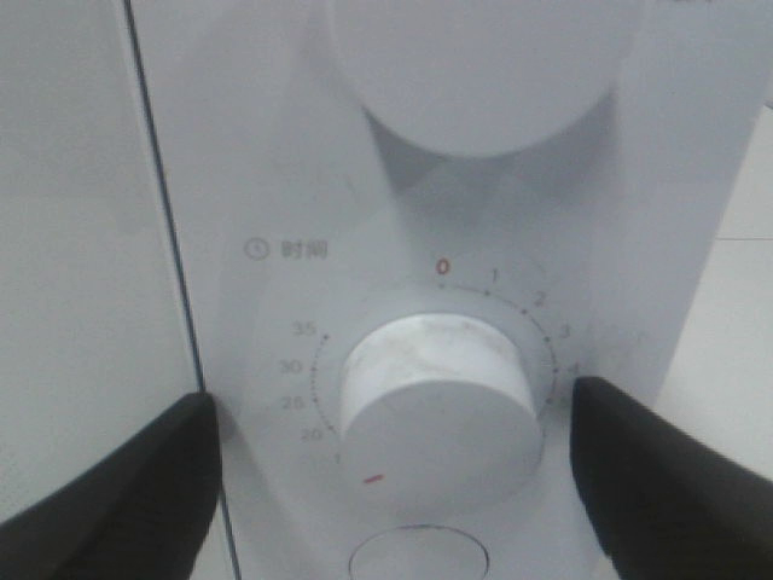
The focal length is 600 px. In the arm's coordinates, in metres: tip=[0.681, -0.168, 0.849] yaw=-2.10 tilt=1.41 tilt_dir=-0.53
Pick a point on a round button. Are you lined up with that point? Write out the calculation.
Round button: pixel (419, 552)
Going straight down, the gripper lands at: (388, 424)
Offset right in the image ≈ 0.010 m
Offset up in the image ≈ 0.005 m (as if seen from straight overhead; perspective puts the point's pixel below the landing spot)
Image right, in the arm's axes = (cos(yaw), sin(yaw)) = (cos(-2.10), sin(-2.10)) = (-0.505, -0.863)
Image up, in the arm's axes = (-sin(yaw), cos(yaw)) = (0.863, -0.505)
Move = offset right × image right + offset up × image up = 0.010 × (-0.505, -0.863) + 0.005 × (0.863, -0.505) = (-0.001, -0.011) m
Goal = tip + move = (0.681, -0.168) + (-0.001, -0.011) = (0.680, -0.179) m
Length of the move = √((-0.001)² + (-0.011)²) = 0.011 m
Lined up (within 0.02 m)? 0.011 < 0.02, so yes
